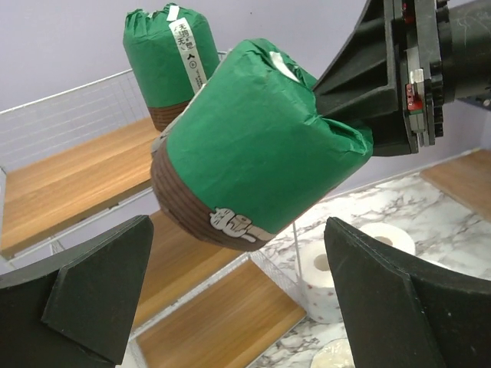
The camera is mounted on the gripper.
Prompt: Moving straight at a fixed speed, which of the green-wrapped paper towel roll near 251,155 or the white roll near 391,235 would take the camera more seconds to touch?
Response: The white roll

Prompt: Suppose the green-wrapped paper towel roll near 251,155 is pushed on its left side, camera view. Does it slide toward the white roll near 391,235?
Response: Yes

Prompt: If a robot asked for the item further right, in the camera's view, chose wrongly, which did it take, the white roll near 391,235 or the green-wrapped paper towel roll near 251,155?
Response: The green-wrapped paper towel roll

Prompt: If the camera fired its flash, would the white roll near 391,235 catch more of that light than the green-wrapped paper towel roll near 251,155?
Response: No

